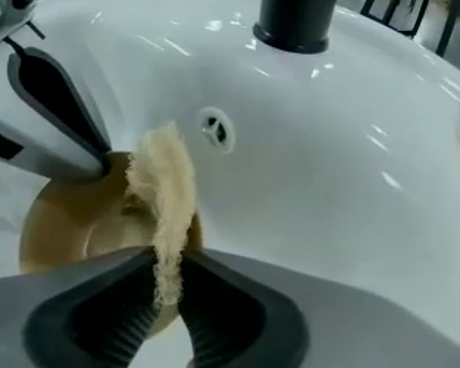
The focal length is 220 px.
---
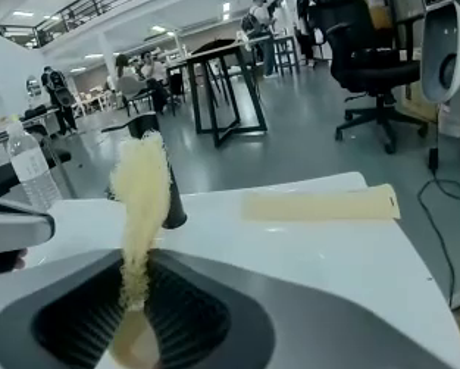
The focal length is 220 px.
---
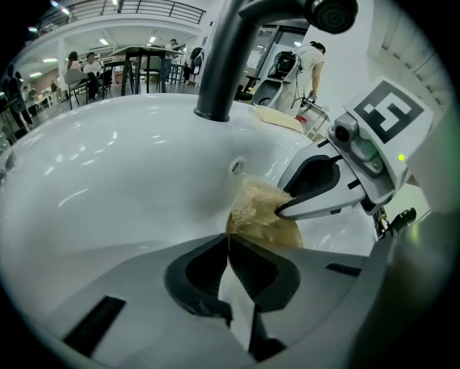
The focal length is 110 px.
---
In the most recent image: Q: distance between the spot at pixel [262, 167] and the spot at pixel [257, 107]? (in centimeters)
13.9 centimeters
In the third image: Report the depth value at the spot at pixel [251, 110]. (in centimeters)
19.6 centimeters
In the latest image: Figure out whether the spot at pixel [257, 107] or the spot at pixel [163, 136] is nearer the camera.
the spot at pixel [163, 136]
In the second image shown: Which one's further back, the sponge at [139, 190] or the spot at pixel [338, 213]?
the spot at pixel [338, 213]
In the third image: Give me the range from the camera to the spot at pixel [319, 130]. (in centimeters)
153.0 centimeters
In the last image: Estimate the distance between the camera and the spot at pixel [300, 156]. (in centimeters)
12.6 centimeters
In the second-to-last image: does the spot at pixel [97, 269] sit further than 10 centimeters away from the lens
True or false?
false
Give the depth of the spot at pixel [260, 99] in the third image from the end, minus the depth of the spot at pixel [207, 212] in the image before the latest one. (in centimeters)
-25.4 centimeters
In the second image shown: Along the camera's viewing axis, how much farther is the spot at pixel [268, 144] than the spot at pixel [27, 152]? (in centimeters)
153.4 centimeters
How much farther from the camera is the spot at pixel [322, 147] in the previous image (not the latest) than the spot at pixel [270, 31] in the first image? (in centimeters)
150.3 centimeters
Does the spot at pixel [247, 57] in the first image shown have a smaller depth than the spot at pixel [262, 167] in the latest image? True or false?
true
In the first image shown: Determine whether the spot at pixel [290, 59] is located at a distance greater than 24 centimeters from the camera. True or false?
false
